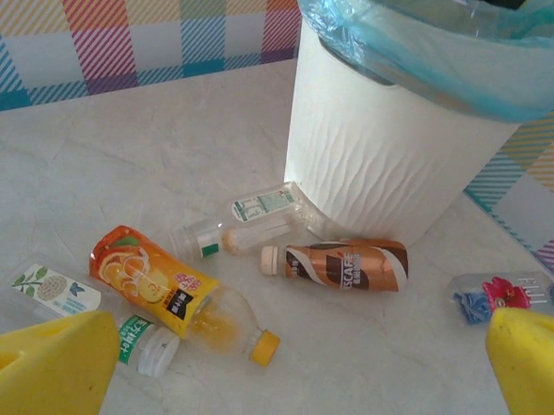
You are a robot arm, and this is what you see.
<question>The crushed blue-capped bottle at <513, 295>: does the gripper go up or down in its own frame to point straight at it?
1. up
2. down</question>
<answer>2</answer>
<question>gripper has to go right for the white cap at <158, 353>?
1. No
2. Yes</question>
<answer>1</answer>
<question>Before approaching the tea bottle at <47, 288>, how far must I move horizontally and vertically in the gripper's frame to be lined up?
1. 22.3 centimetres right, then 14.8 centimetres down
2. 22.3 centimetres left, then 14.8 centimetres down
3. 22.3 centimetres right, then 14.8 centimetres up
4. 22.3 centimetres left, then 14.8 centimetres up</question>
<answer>2</answer>
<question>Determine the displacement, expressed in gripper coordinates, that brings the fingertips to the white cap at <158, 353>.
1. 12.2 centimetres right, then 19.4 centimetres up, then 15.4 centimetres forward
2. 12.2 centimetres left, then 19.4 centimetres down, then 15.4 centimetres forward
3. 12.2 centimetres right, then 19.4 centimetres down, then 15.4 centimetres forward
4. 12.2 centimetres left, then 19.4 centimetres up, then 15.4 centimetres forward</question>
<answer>2</answer>
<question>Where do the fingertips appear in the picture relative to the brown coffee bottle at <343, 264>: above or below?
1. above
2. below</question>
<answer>2</answer>
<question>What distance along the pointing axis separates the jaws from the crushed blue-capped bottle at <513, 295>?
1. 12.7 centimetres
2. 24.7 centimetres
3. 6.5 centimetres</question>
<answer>2</answer>
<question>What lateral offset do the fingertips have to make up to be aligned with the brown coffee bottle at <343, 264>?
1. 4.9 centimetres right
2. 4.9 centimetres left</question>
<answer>1</answer>
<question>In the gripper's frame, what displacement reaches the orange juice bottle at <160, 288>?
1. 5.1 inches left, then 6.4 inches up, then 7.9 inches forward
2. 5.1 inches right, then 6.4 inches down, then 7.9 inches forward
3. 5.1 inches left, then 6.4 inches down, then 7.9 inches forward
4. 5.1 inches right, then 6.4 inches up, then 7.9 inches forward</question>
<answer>3</answer>
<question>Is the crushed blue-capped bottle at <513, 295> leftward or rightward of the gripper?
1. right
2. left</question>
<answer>1</answer>
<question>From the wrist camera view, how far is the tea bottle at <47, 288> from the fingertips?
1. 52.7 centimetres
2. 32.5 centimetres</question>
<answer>2</answer>
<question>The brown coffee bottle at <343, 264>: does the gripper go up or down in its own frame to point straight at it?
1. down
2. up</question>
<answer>1</answer>
